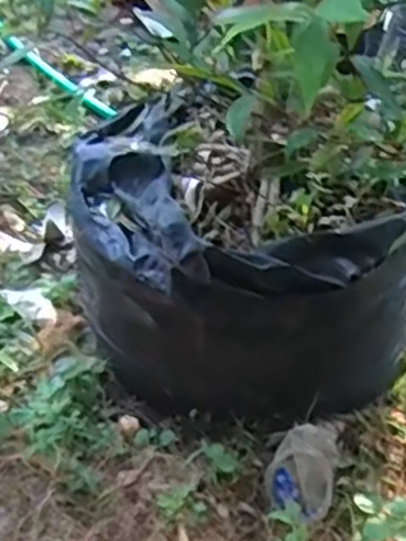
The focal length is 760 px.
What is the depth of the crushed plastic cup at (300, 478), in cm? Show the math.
Edge pixels: (308, 423), (309, 523)
Actual span ≈ 10.0 cm
Span in pixels = √((309 − 308)² + (523 − 423)²) = 100 px
Depth = focal length × actual span ÷ span in pixels = 760 × 10.0 ÷ 100 = 76.0 cm
